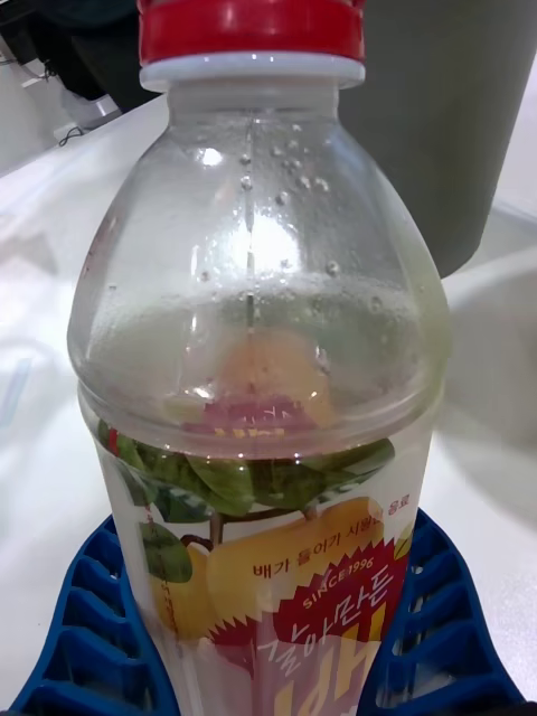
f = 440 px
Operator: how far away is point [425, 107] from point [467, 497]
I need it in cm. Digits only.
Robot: 23.5
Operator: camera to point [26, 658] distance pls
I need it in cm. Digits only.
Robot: 27.7
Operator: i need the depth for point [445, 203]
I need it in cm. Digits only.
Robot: 31.5
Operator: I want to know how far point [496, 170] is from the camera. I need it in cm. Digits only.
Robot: 32.4
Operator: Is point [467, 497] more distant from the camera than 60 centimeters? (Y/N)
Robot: N
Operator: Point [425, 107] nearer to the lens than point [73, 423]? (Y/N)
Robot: Y
